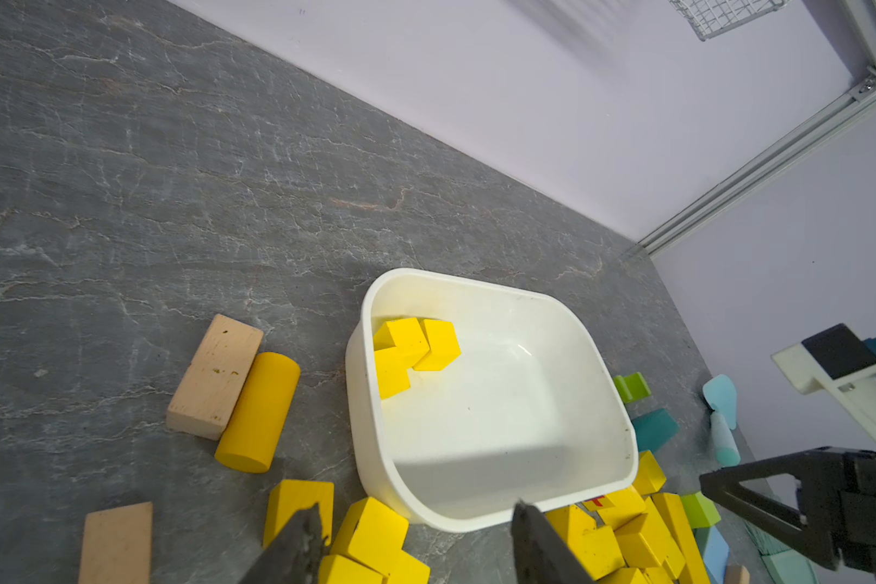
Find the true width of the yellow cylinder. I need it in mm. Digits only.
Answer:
28
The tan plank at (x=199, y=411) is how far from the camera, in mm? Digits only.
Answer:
192
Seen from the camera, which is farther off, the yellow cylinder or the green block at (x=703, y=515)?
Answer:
green block
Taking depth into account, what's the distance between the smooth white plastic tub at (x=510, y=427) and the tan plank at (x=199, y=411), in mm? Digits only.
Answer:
253
